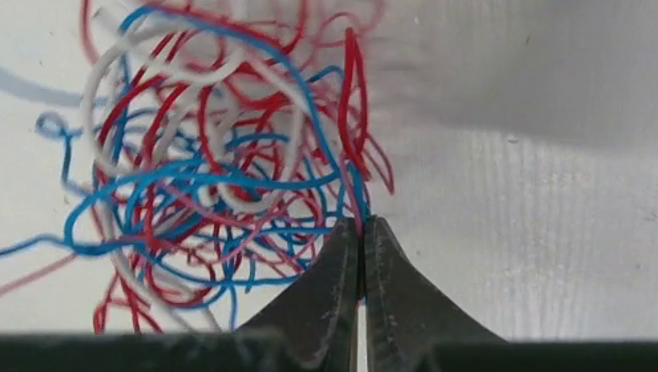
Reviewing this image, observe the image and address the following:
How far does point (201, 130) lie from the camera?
201mm

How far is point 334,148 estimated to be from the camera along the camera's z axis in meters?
0.192

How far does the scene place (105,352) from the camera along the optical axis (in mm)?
34

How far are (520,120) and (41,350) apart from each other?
0.151 metres

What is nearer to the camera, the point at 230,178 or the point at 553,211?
the point at 553,211

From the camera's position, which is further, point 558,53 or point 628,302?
point 628,302

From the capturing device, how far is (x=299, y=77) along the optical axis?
0.181m

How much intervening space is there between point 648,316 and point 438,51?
0.107 metres

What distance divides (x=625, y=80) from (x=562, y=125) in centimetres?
2.1

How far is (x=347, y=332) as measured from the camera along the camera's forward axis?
77 mm

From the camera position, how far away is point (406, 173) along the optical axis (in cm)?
19.0

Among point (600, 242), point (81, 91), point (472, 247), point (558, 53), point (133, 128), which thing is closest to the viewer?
point (558, 53)

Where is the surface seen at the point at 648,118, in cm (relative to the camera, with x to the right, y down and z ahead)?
(8.6, -1.8, 14.7)

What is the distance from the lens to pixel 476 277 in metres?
0.197

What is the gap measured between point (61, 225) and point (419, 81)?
0.683ft

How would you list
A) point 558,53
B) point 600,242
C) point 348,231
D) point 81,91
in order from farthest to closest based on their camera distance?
point 81,91 → point 600,242 → point 558,53 → point 348,231

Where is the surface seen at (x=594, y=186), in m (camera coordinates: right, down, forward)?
(0.078, 0.000, 0.163)

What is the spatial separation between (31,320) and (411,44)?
303 mm

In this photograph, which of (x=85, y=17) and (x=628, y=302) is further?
(x=85, y=17)

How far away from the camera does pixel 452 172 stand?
0.182 metres

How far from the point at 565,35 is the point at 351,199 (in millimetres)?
88

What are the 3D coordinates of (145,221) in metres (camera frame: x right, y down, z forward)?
(-0.067, 0.012, 0.214)

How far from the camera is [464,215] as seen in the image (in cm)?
18.8
